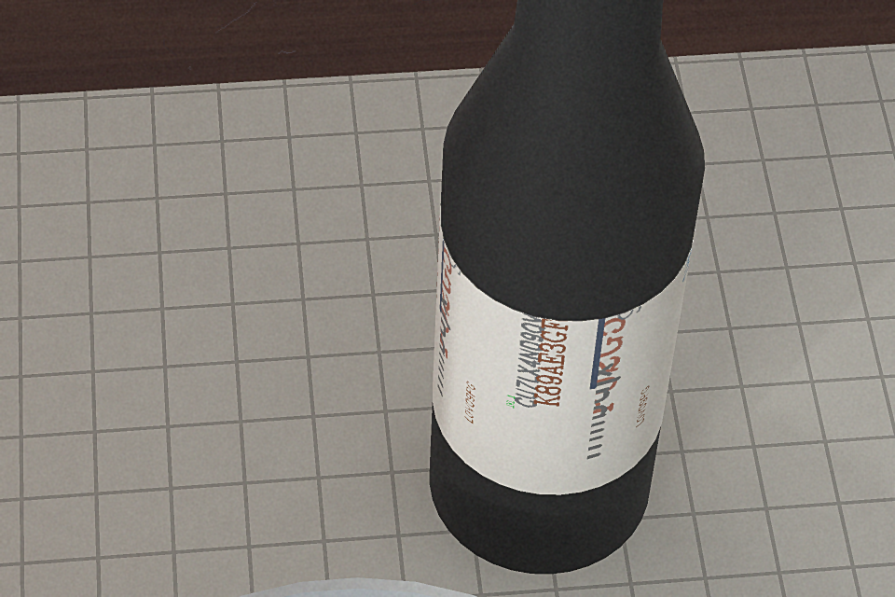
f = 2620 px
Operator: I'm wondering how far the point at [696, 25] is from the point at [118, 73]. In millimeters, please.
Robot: about 256mm
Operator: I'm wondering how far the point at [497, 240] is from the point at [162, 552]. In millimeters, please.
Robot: about 160mm
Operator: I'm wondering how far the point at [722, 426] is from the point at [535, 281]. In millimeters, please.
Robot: about 149mm
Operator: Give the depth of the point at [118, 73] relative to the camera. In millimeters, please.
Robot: about 1146mm
